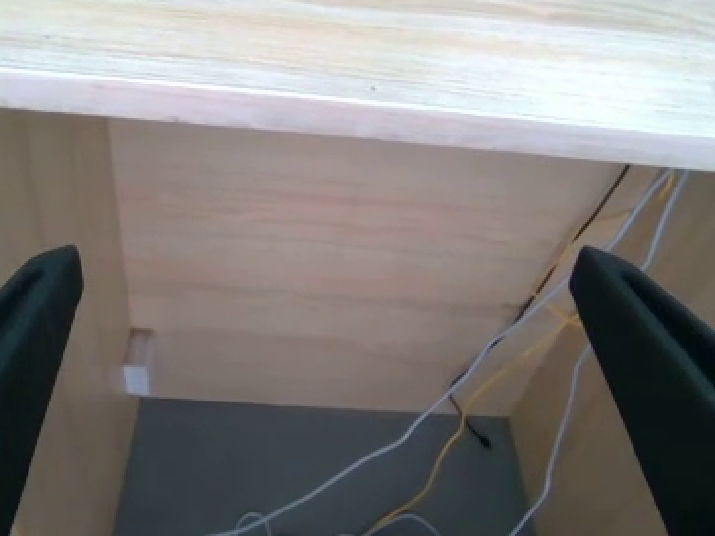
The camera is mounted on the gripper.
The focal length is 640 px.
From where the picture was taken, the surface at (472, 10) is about 361 mm away.
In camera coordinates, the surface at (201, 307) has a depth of 1071 mm.
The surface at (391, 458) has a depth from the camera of 1242 mm.
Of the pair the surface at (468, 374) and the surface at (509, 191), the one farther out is the surface at (468, 374).
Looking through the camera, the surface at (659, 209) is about 943 mm away.
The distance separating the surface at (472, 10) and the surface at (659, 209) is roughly 677 mm.
